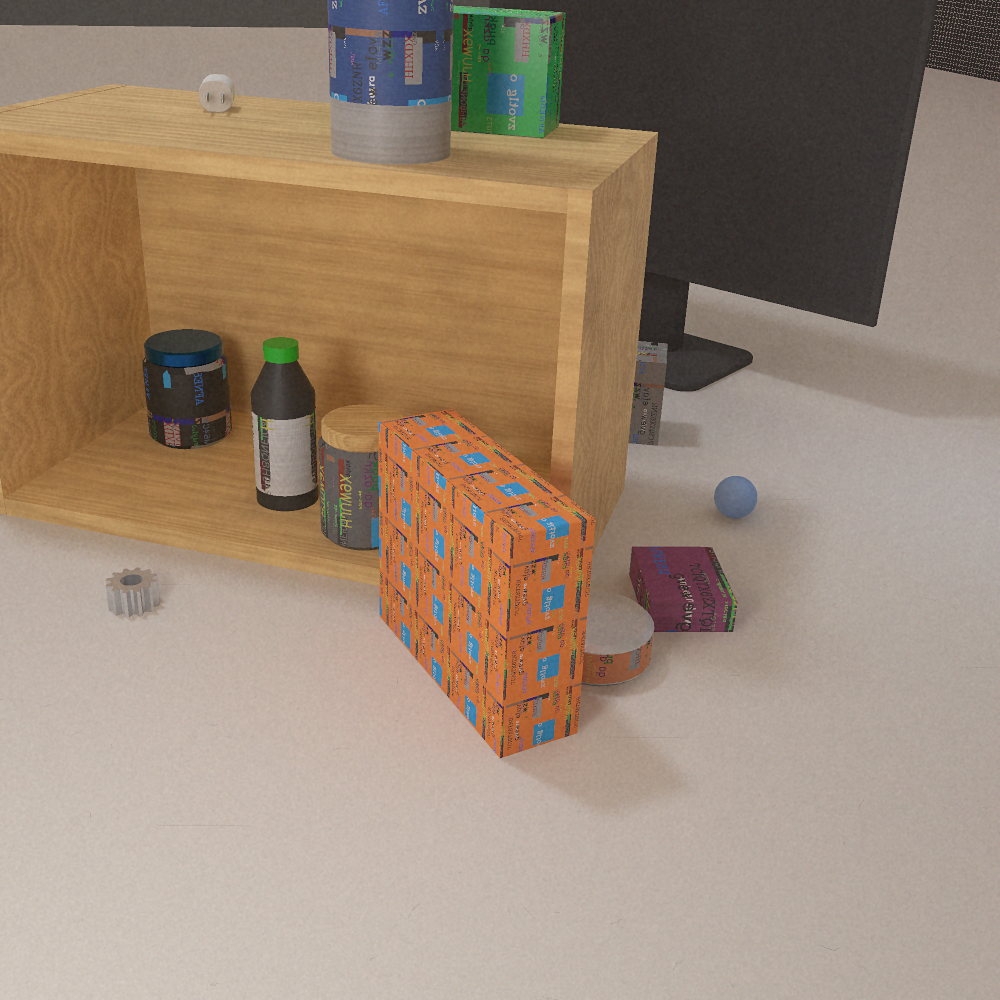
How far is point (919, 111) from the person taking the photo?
3566 mm

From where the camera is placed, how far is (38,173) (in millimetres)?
1026

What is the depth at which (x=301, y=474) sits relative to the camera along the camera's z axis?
1.041 metres

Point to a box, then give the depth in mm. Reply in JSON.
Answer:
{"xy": [683, 589], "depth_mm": 934}

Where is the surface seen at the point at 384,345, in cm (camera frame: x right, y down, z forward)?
(-11.3, -15.2, 116.6)

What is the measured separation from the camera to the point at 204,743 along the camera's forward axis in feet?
2.577

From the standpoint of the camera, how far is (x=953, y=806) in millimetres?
759

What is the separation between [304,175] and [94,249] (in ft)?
1.219

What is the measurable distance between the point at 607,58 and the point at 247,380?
0.583m

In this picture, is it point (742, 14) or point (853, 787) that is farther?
point (742, 14)

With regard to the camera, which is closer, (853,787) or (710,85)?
(853,787)

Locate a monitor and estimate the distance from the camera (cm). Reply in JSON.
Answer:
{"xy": [754, 147], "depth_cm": 132.1}

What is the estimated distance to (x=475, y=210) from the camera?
108.2 centimetres

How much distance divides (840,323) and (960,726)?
3.055 ft

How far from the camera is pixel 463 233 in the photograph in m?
1.094

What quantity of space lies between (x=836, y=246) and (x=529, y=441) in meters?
0.425

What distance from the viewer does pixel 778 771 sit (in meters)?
0.783

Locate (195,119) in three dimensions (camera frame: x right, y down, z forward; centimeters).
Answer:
(-25.1, -31.3, 97.7)

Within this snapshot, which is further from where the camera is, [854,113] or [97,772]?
[854,113]
